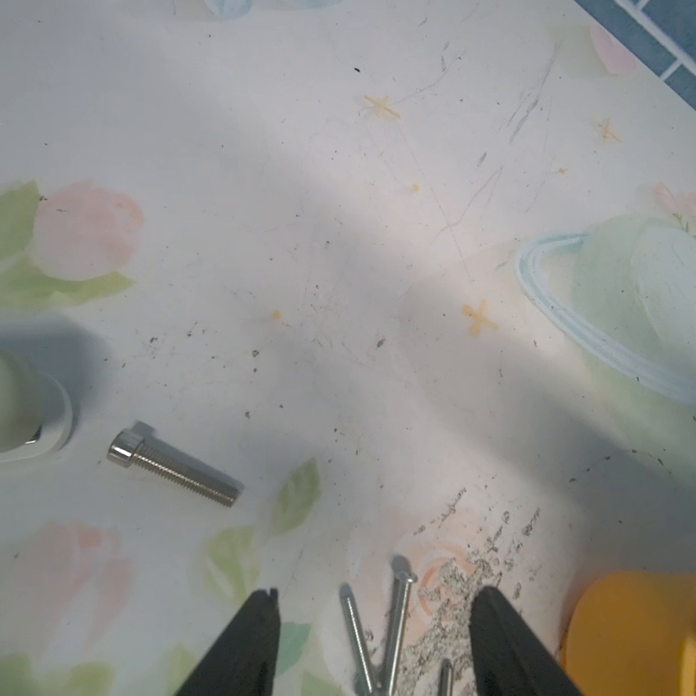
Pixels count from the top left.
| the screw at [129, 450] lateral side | left |
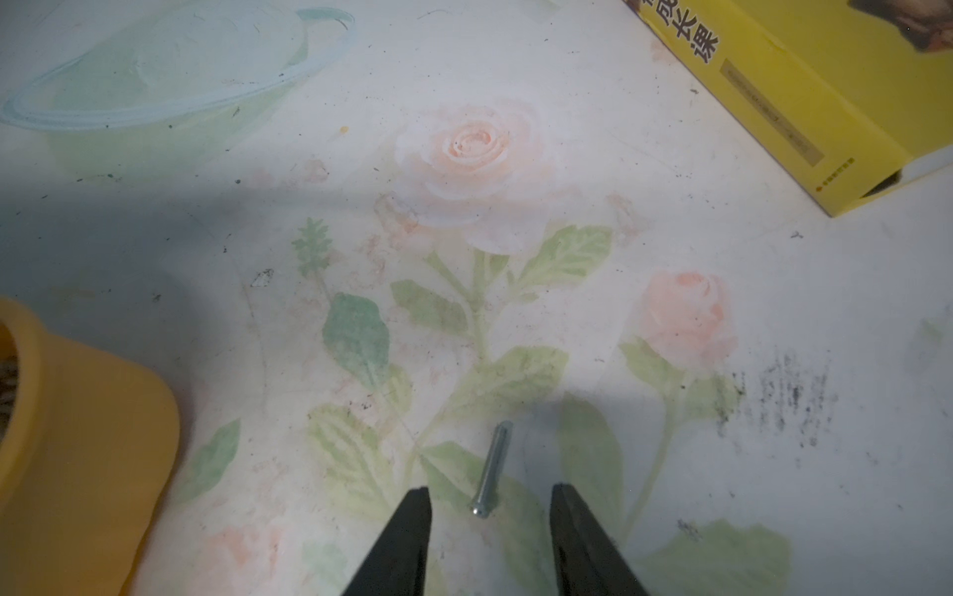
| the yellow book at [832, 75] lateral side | right |
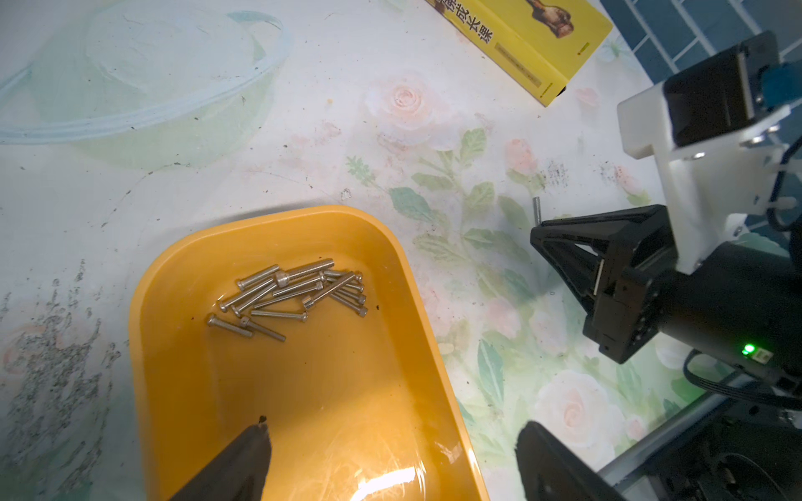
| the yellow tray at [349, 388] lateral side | left |
